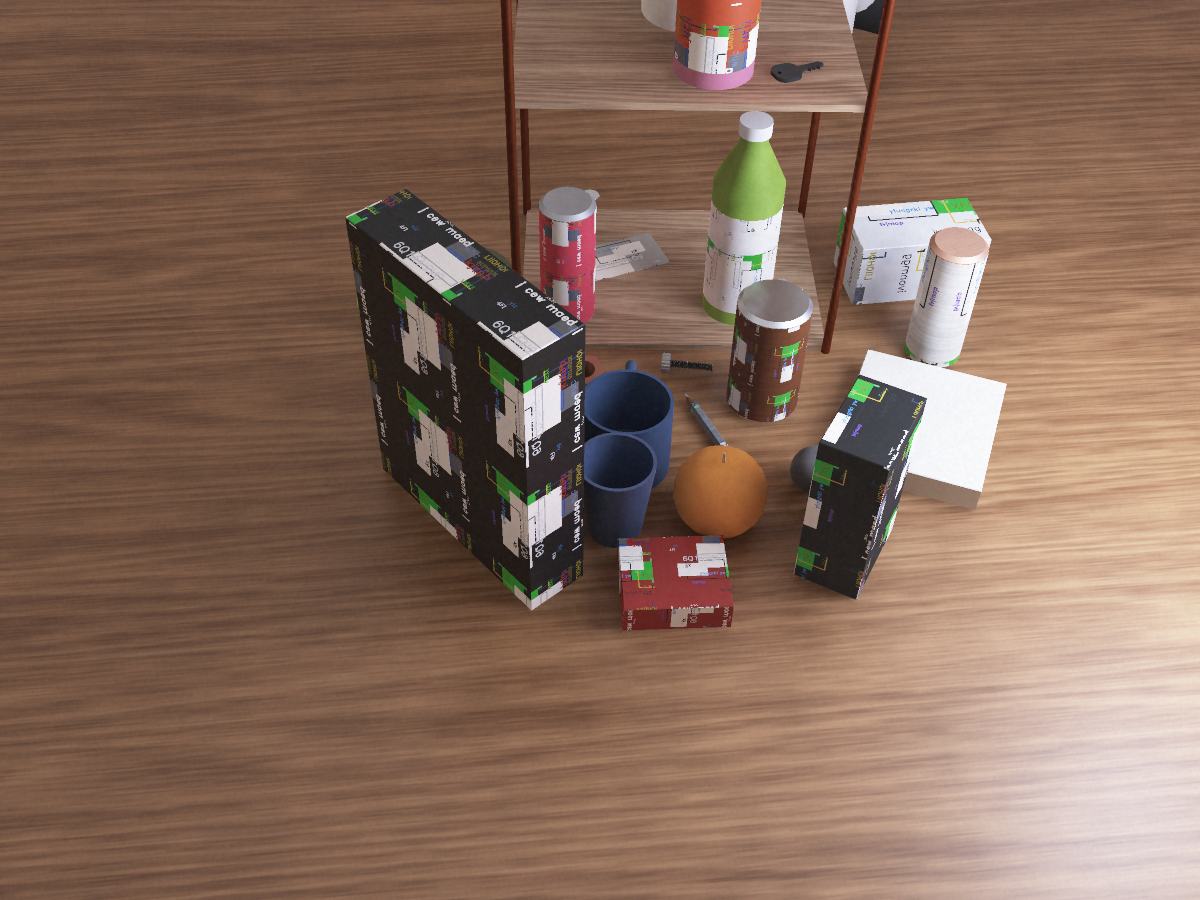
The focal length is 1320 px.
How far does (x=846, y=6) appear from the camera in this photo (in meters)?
1.522

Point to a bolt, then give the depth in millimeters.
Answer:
[681, 364], 1256 millimeters

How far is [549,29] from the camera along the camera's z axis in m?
1.172

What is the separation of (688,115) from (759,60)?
44.2 cm

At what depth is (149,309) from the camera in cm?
131.8

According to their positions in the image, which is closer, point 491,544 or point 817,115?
point 491,544

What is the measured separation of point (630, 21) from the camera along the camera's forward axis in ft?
3.885

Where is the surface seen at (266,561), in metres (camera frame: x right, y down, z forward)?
(-0.277, 0.093, 1.099)

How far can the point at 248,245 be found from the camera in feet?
4.567

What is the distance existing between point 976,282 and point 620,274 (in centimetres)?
35.7

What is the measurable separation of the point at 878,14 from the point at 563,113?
0.400 m

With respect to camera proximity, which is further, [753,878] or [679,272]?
[679,272]

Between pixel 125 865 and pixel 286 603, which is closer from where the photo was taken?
pixel 125 865

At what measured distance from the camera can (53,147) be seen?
1.511 m

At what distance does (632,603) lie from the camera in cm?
104.0

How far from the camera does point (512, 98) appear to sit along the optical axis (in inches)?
42.68

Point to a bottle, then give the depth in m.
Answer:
(743,218), 1.212 m

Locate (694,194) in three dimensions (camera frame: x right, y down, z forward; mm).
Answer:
(105, -283, 1467)

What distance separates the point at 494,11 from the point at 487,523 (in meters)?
0.942
